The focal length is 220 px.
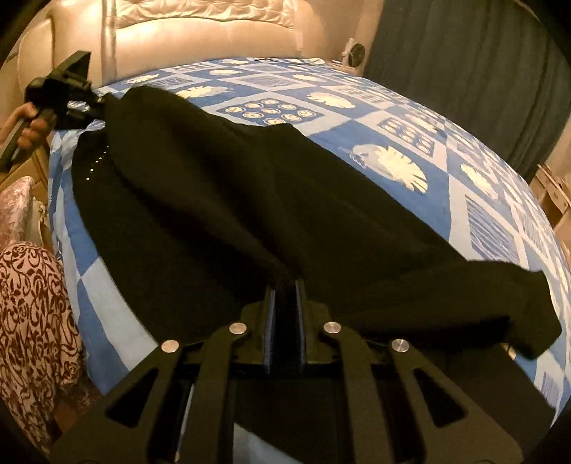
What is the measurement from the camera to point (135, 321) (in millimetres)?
103

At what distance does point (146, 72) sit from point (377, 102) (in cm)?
94.7

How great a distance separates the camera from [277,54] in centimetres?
111.0

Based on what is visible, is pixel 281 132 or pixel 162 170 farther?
pixel 281 132

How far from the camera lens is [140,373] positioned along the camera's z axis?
0.044 metres

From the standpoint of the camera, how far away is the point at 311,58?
1.249 m

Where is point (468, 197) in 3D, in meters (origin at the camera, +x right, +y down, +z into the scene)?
(0.327, -0.060, 0.288)

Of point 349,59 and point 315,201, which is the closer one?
point 315,201

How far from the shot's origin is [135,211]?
0.146 metres

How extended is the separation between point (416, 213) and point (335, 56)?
2.581 m

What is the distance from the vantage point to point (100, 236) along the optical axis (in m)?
0.127

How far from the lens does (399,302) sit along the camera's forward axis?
0.377 feet

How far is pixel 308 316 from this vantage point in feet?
0.266

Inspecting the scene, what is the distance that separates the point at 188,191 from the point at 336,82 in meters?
0.910

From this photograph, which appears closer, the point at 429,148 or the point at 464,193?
the point at 464,193

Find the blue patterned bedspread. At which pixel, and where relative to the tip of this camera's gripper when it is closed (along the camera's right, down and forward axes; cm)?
(410,199), offset (15.0, -7.4, 10.4)

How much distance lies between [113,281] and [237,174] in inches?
4.80

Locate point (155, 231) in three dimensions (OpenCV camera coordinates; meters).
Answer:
(-0.094, 0.000, 0.139)
